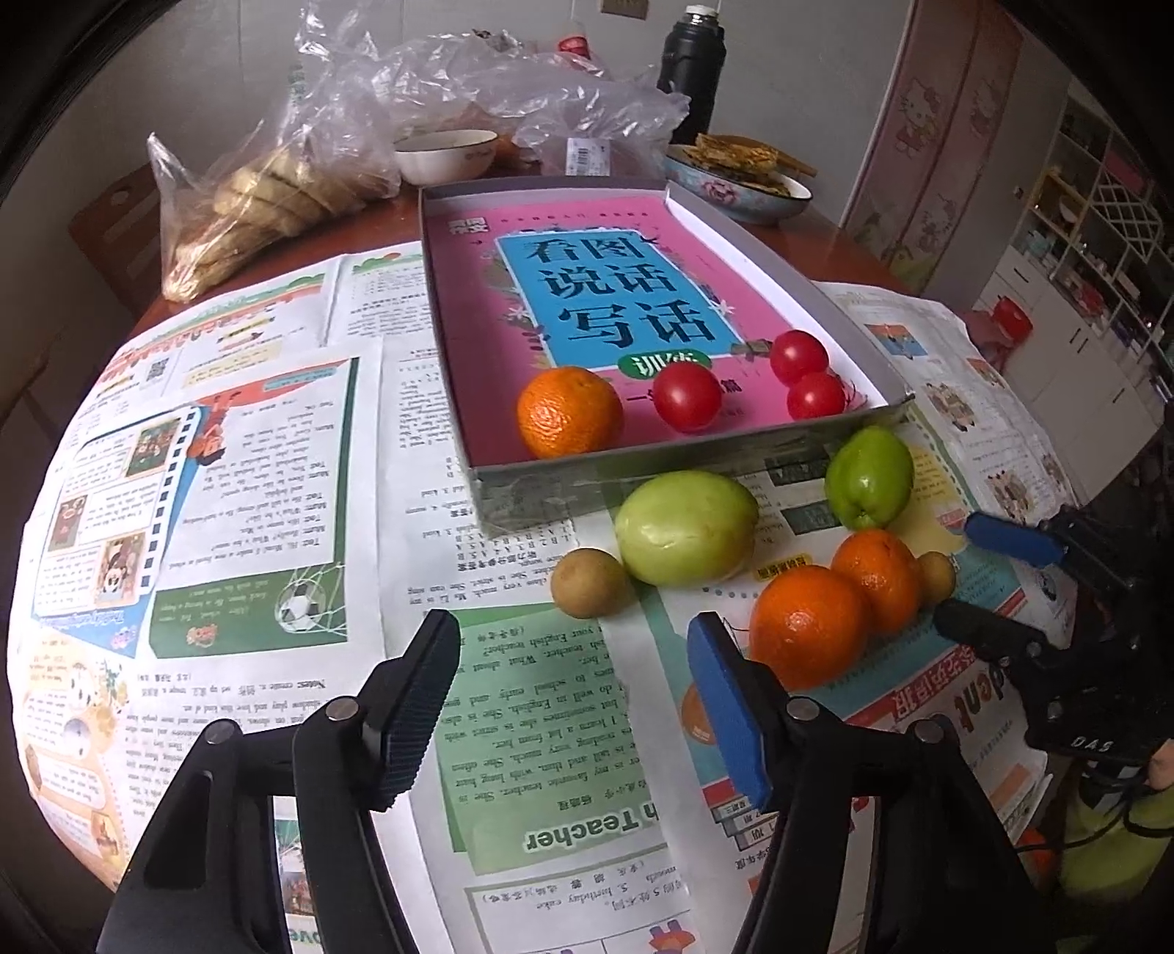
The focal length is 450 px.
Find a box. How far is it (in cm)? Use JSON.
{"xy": [621, 279], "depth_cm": 26.3}
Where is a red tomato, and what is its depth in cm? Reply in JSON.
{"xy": [687, 392], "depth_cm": 17.5}
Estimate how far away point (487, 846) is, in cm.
10.8
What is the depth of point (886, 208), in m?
1.25
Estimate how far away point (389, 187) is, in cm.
34.1
